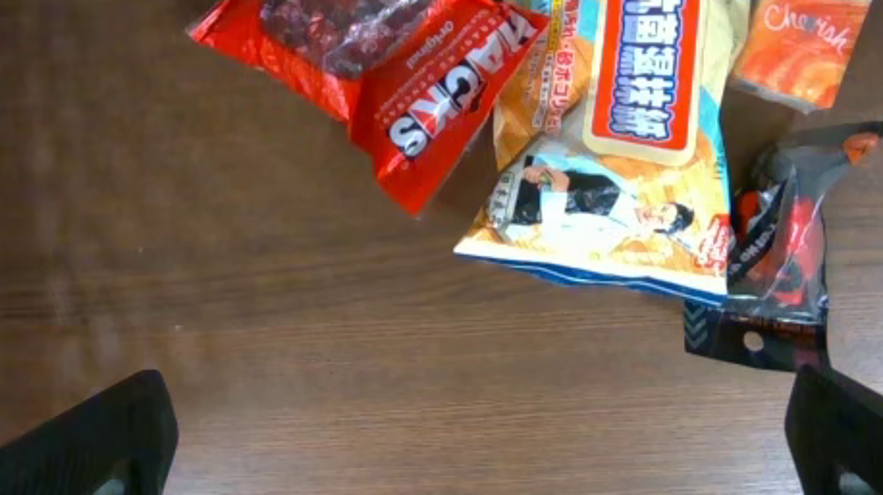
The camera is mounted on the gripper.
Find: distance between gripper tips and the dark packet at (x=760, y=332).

10.5 in.

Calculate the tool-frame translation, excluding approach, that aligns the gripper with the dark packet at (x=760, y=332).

5.5 in right / 5.4 in down.

